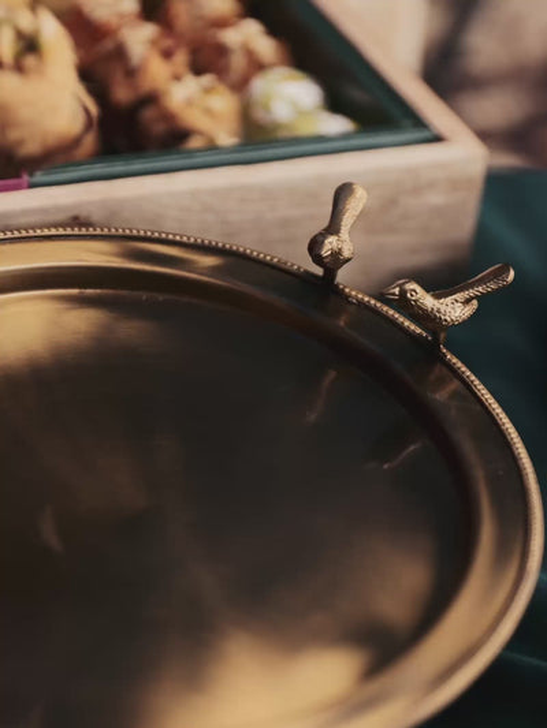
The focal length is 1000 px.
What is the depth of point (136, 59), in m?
0.883
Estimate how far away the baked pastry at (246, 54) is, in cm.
93.5
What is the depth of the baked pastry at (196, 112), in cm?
86.7
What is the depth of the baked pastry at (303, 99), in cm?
88.0
